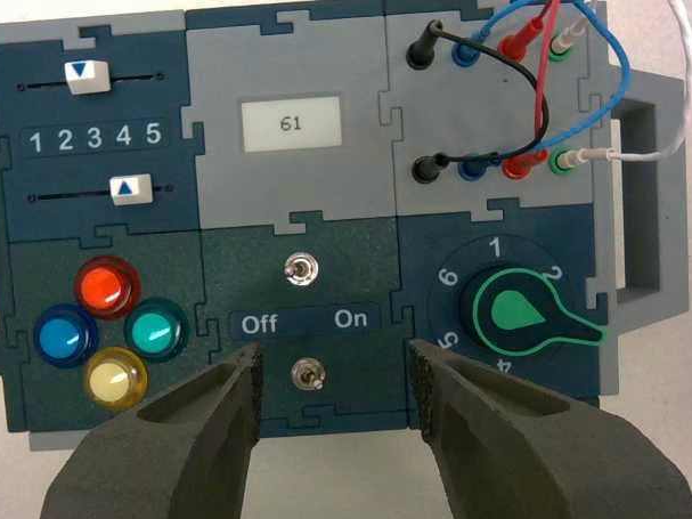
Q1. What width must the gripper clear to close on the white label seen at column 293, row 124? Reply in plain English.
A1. About 24 mm across.

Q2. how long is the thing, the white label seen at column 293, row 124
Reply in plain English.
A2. 49 mm or so.

